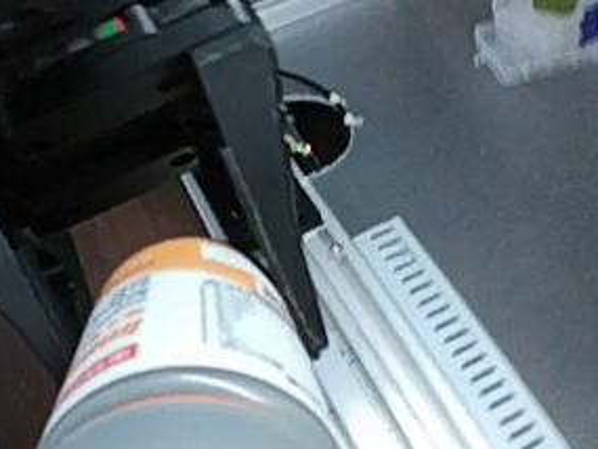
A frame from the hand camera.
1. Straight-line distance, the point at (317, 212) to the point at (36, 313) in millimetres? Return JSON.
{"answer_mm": 380}
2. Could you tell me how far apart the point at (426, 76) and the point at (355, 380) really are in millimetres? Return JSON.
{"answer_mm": 298}
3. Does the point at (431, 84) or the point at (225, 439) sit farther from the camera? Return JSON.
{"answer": "point at (431, 84)"}
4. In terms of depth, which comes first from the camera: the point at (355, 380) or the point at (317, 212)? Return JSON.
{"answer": "point at (355, 380)"}
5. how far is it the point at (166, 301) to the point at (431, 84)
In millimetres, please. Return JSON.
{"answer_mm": 515}
